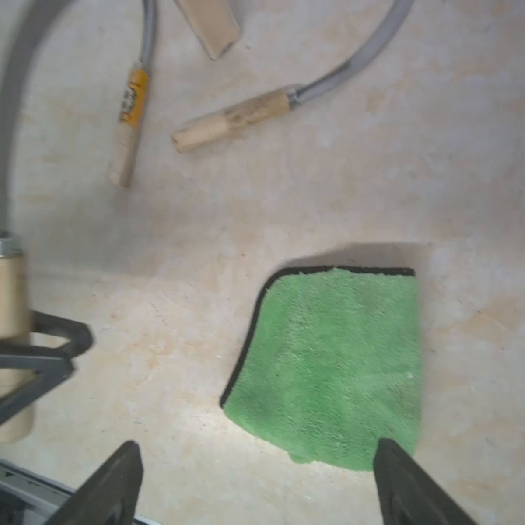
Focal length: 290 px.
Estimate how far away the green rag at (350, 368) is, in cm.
23.8
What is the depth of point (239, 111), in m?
0.291
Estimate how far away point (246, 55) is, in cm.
31.2
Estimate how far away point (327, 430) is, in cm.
22.7
